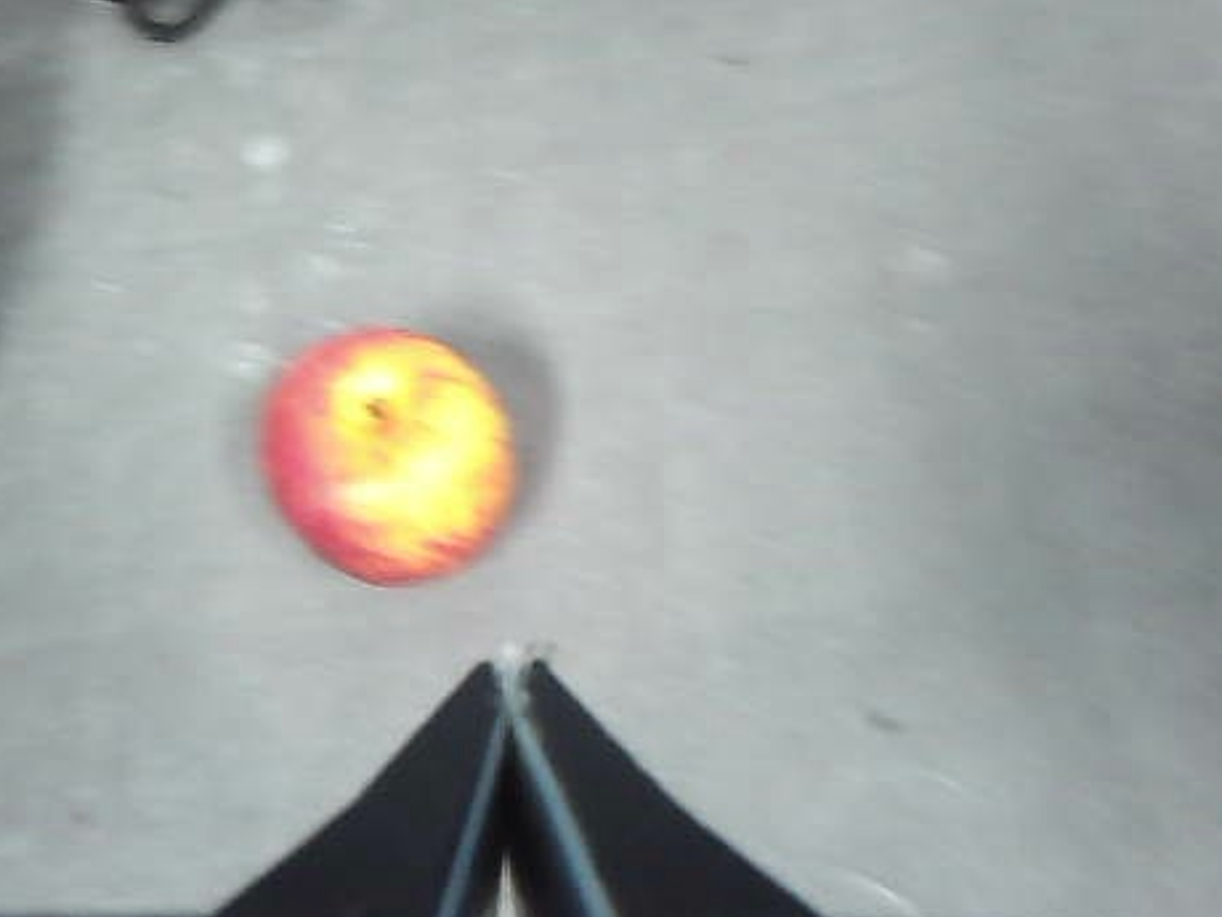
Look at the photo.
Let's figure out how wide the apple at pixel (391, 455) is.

74 mm.

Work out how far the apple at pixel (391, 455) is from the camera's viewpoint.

338 mm.

